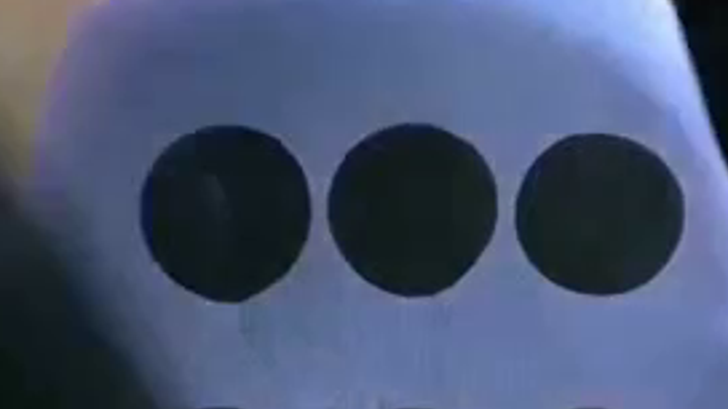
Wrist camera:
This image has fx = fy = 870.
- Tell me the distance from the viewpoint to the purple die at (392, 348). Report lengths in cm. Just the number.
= 9
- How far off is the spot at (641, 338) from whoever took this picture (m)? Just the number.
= 0.10
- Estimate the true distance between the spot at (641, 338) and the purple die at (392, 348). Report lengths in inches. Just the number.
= 1
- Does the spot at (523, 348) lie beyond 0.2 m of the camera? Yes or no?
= no
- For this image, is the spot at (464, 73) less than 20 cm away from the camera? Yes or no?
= yes
